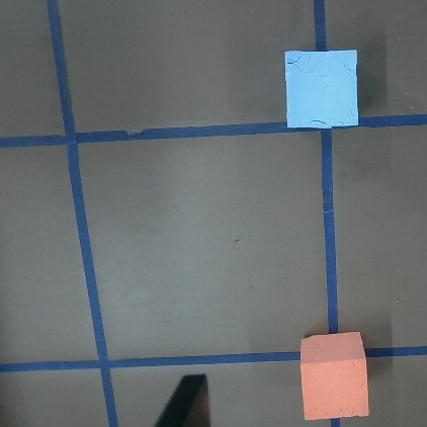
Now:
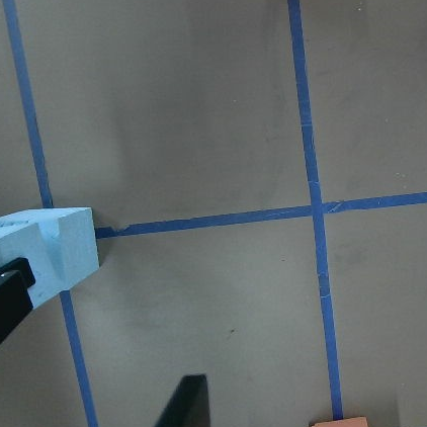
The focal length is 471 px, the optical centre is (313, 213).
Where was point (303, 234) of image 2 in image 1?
[310, 148]
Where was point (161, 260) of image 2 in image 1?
[173, 166]
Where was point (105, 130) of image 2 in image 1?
[126, 33]
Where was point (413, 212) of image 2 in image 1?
[418, 133]
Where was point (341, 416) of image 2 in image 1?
[337, 329]
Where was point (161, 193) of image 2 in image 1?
[176, 100]
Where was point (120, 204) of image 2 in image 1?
[137, 109]
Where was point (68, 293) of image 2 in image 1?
[81, 194]
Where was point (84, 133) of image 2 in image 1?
[105, 35]
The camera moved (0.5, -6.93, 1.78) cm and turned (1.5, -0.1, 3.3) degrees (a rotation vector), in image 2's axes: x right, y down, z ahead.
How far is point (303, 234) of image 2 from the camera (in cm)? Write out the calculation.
Match in image 1: (310, 148)
Lens distortion: small
With the camera's turn undone = (310, 148) rotated by (-1.5, 0.1, -3.3) degrees = (307, 161)
Parallax in y = 161 - 234 = -73 px
Pixels from centre = 161 - 213 = -52 px
Depth = (focal length * move down - pixels from centre * move ahead) / parallax = (471 * (-6.93) - (-52) * 1.78) / (-73) = (-3264.03 - (-92.56)) / (-73) = -3171.47 / (-73) = 43.4 cm
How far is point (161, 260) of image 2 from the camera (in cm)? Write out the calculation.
Match in image 1: (173, 166)
Lens distortion: small
With the camera's turn undone = (173, 166) rotated by (-1.5, 0.1, -3.3) degrees = (172, 187)
Parallax in y = 187 - 260 = -73 px
Pixels from centre = 187 - 213 = -26 px
Depth = (focal length * move down - pixels from centre * move ahead) / parallax = (471 * (-6.93) - (-26) * 1.78) / (-73) = (-3264.03 - (-46.28)) / (-73) = -3217.75 / (-73) = 44.1 cm
